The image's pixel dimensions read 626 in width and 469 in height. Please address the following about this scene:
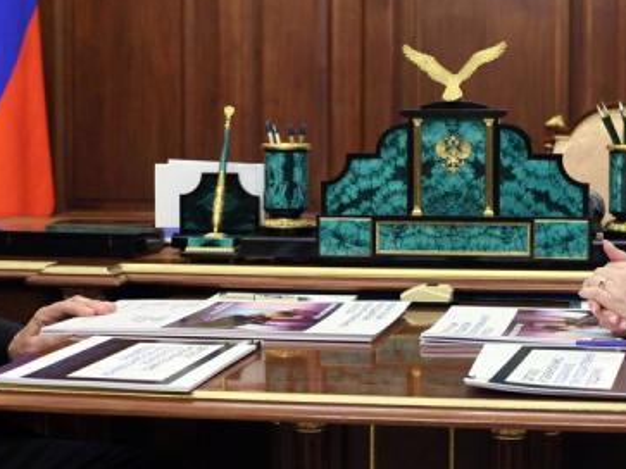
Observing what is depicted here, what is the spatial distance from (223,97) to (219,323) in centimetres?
222

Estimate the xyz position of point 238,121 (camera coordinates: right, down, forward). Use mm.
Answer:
(-225, -343, 4194)

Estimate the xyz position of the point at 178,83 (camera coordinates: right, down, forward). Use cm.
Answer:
(-41, -46, 421)

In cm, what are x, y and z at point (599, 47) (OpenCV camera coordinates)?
(83, -54, 400)

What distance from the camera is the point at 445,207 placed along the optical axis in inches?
106

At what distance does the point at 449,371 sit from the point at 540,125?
8.01ft

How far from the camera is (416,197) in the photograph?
269 cm

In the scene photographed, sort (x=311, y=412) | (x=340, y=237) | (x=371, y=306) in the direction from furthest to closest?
(x=340, y=237) > (x=371, y=306) > (x=311, y=412)

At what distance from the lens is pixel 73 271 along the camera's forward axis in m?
2.69

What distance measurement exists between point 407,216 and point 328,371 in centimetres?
101

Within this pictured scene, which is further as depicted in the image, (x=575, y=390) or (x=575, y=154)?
(x=575, y=154)

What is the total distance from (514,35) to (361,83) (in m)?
0.47

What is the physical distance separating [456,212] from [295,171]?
0.37m

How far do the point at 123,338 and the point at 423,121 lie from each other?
911mm

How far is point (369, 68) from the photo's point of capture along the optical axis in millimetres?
4120

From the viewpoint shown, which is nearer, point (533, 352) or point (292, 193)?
point (533, 352)

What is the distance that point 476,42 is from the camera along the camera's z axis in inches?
160

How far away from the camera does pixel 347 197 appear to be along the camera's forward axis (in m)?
2.71

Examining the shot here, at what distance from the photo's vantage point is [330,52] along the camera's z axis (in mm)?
4134

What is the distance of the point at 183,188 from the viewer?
2986 mm

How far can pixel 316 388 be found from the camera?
1.62 m

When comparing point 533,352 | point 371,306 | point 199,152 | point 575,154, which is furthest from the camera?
point 199,152

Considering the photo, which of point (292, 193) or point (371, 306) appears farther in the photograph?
point (292, 193)
